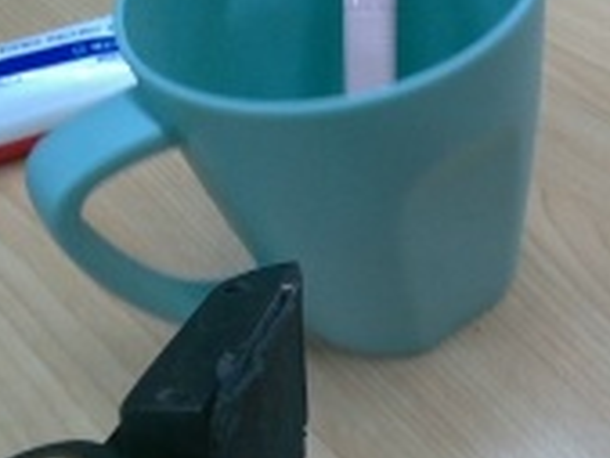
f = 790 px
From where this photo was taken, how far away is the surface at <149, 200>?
Roughly 10.9 in.

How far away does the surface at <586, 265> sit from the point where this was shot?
Roughly 8.6 in.

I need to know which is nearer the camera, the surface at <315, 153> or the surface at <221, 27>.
The surface at <315, 153>.

